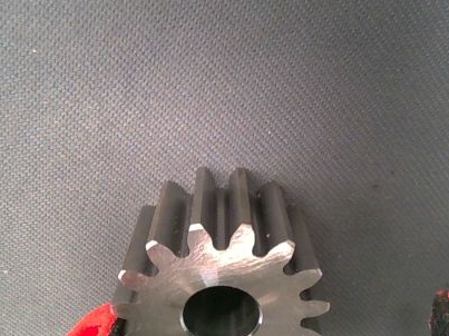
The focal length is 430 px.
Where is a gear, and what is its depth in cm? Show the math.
Location: (218, 273)
Endpoints: (127, 250), (328, 307)
Size in the image = √((328 − 127)² + (307 − 250)²) = 209 px
Real size ≈ 3.8 cm
Depth = focal length × real size / size in the image = 430 × 3.8 / 209 = 7.8 cm
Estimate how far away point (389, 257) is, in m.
0.11
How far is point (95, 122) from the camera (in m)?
0.09
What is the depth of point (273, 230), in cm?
7.7
